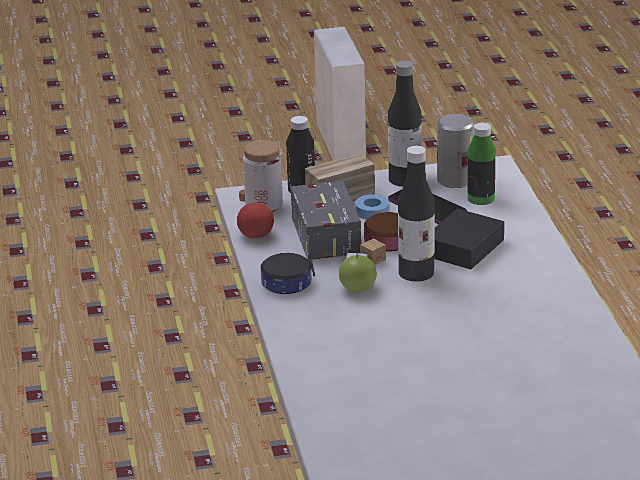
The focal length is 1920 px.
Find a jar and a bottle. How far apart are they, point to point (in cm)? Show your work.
Jar: pixel (263, 174), depth ≈ 337.4 cm
Bottle: pixel (402, 123), depth ≈ 343.0 cm
Gap across the image ≈ 26.4 cm
Depth gap = 343.0 - 337.4 = 5.6 cm
Total distance = √(gap across the image² + depth gap²) = √(26.4² + 5.6²) = 27.0 cm
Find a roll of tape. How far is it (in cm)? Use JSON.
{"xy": [371, 205], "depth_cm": 342.4}
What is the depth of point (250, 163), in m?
3.372
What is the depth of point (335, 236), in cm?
325.6
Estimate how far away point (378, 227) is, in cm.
329.0
